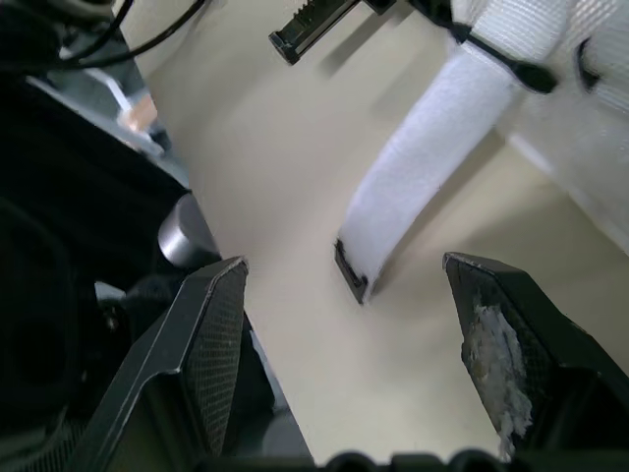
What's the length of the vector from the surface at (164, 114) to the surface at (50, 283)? 12.9 cm
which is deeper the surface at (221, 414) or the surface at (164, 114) the surface at (164, 114)
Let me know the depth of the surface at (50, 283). 18.9 cm
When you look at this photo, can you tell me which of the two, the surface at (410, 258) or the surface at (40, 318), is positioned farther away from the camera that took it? the surface at (40, 318)
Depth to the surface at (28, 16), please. 22.4 cm
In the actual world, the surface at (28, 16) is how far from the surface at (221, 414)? 26.9 cm
